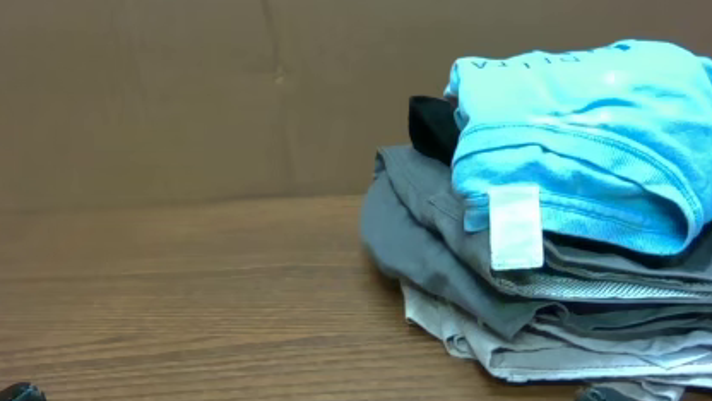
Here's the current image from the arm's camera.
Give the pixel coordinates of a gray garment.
(450, 239)

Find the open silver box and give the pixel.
Not in view.

